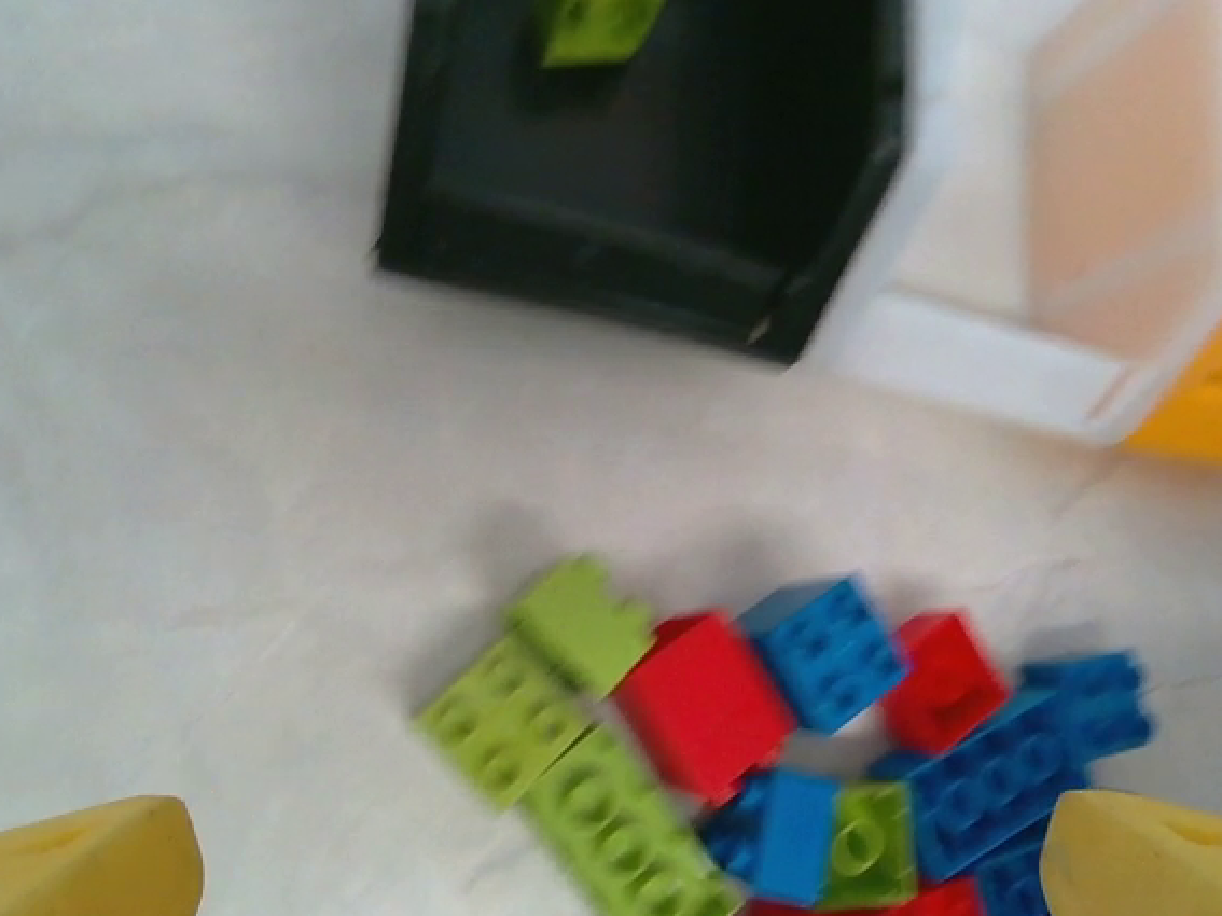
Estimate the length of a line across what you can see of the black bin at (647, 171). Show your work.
Physical size ≈ 12.0 cm
Edges: (400, 114), (890, 189)
Apparent size = √((890 − 400)² + (189 − 114)²) = 496 px
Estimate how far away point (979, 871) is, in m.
0.247
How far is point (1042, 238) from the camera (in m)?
0.314
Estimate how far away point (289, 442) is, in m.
0.224
